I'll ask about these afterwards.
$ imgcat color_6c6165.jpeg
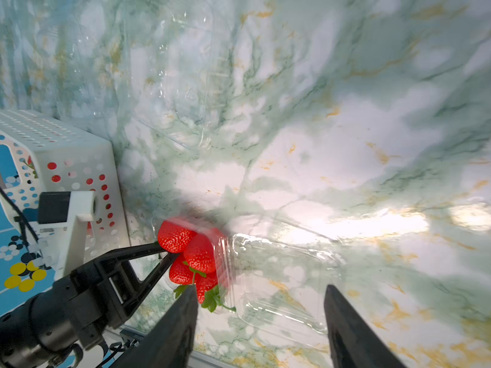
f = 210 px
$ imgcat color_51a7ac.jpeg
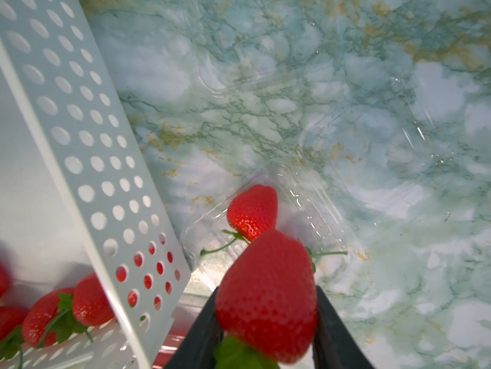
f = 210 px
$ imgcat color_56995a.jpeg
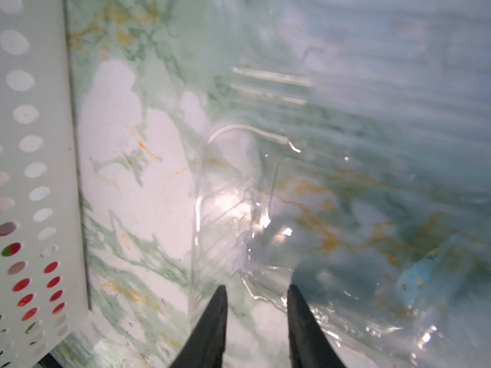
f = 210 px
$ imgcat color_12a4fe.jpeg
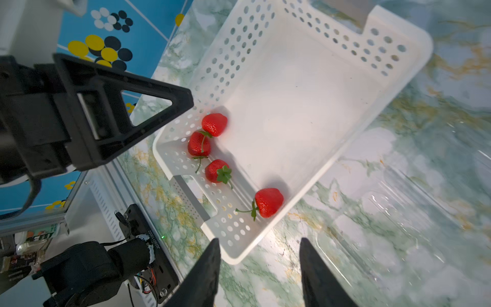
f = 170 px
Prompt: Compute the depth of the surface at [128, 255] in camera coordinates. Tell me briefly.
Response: Roughly 33.9 cm from the viewpoint.

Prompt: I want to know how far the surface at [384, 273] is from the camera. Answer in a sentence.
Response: I'd estimate 22.0 cm.

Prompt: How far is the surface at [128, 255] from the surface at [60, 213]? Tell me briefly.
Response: approx 37.9 cm

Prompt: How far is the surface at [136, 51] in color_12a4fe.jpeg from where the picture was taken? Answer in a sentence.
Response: The depth is 39.3 cm.

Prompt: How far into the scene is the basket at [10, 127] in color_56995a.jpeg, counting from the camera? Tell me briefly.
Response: 10.0 cm or so.

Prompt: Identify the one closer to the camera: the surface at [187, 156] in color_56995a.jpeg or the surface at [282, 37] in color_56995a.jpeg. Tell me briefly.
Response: the surface at [282, 37] in color_56995a.jpeg

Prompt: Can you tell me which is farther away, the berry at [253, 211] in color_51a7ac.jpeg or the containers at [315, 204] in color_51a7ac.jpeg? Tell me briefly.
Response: The containers, by depth.

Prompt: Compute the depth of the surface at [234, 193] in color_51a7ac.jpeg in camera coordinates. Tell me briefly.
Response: 18.1 cm, roughly.

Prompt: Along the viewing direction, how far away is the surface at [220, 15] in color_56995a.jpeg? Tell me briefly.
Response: About 7.7 cm from the camera.

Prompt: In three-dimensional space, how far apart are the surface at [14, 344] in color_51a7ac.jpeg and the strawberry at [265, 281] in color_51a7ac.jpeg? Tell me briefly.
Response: ~24.1 cm

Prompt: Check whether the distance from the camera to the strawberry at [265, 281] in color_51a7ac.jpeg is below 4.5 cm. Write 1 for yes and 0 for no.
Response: 0

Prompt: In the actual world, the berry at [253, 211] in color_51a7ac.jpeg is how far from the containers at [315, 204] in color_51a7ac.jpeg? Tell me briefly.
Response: About 6.5 cm, straight-line.

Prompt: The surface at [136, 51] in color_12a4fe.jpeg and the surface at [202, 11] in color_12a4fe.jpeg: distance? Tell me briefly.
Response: ~17.6 cm

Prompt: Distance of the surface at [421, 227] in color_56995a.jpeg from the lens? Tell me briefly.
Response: Roughly 6.8 cm.

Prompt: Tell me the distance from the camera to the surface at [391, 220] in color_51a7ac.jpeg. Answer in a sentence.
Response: Its depth is about 17.5 cm.

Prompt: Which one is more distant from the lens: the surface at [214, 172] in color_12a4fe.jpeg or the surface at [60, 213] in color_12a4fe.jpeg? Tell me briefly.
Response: Looks like the surface at [60, 213] in color_12a4fe.jpeg.

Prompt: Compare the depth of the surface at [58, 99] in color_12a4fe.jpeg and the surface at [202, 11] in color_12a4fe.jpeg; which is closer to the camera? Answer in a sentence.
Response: It's the surface at [58, 99] in color_12a4fe.jpeg.

